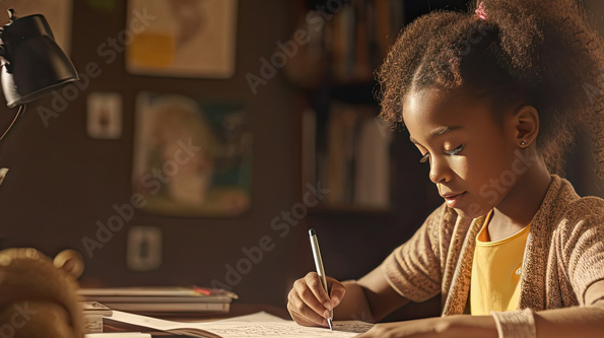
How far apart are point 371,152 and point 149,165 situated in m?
0.79

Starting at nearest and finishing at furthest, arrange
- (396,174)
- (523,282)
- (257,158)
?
(523,282), (396,174), (257,158)

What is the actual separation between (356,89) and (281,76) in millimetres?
381

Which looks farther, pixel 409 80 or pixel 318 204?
pixel 318 204

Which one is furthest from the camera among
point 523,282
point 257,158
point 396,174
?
point 257,158

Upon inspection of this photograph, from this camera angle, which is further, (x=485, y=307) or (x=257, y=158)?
(x=257, y=158)

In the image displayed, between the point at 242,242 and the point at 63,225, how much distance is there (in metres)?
0.59

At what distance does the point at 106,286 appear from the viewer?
9.14 feet

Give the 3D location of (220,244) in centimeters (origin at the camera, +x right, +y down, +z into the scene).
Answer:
(-28, 26, 284)

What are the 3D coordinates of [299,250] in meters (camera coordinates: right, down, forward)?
(-0.01, 0.28, 2.82)

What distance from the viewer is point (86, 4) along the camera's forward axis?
2.81 metres

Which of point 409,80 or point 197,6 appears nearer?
point 409,80

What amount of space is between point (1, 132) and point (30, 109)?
120 mm

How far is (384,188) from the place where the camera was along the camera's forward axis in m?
2.46

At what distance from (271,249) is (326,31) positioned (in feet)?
2.52

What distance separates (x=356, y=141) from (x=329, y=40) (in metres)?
0.34

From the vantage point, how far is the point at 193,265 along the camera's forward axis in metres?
2.84

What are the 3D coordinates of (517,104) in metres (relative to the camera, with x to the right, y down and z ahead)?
(0.32, -0.10, 1.21)

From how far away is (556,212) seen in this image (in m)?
1.15

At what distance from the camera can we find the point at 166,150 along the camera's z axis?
2.82 m

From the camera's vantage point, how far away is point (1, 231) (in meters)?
2.77

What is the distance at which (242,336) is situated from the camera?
0.99m

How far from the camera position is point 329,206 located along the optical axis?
2.64 meters
